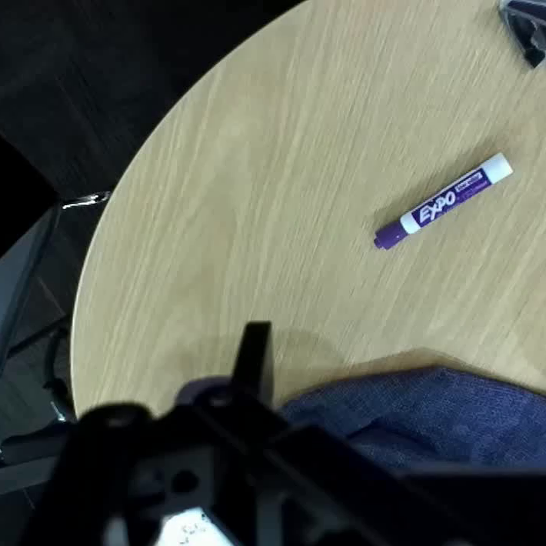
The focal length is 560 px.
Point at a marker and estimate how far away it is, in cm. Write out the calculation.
Position in the image: (494, 170)
Endpoints: (374, 243), (508, 161)
Apparent span = √((508 - 374)² + (243 - 161)²) = 157 px
Physical span ≈ 12.1 cm
Depth = focal length × physical span / apparent span = 560 × 12.1 / 157 = 43.2 cm
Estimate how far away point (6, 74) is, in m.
1.215
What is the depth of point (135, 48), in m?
1.168
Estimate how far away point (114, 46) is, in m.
1.172
